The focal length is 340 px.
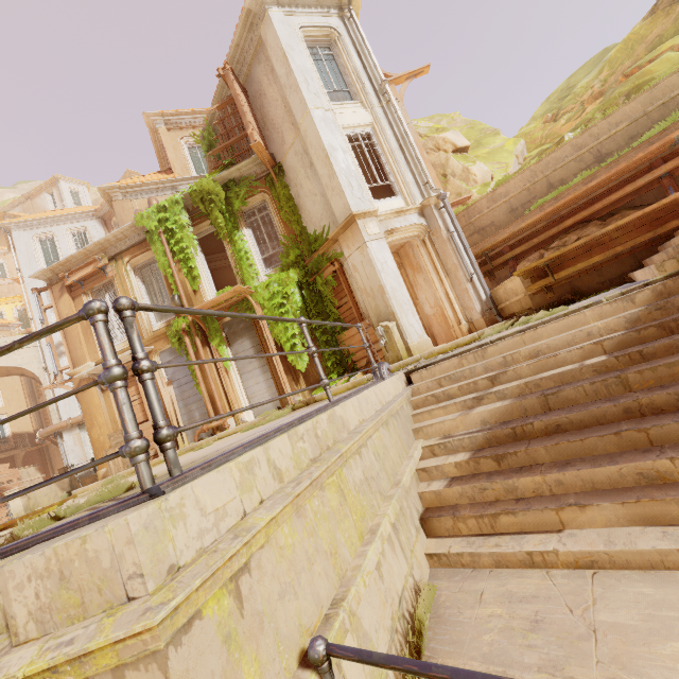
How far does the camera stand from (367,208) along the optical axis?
998 cm

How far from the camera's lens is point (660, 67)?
1441 cm

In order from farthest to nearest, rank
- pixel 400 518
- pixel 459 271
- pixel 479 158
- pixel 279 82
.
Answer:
pixel 479 158
pixel 279 82
pixel 459 271
pixel 400 518

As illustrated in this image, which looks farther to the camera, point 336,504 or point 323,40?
point 323,40

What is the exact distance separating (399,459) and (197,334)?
10551 mm

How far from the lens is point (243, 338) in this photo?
42.6ft

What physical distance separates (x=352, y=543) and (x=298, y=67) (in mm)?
13401

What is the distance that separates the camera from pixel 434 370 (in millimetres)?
6000

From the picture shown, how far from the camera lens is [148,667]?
3.72ft

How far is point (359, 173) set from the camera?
35.4 feet

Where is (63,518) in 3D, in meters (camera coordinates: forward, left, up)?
(2.68, 2.18, -1.41)

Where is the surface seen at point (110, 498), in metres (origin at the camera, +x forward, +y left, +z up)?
(2.91, 1.96, -1.36)

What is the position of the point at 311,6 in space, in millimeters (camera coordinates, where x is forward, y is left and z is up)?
(11758, 974, 11519)

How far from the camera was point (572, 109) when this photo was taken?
19.4 meters

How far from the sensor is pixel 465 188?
1512 cm

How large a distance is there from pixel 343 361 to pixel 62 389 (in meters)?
24.0

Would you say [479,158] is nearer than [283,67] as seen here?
No

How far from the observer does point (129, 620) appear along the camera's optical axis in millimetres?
1150

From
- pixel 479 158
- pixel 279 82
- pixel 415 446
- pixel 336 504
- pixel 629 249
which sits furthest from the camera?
pixel 479 158

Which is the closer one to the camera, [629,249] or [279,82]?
[629,249]

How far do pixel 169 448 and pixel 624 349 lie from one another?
15.8ft

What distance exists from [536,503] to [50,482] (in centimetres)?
378

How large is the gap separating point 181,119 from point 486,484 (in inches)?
888
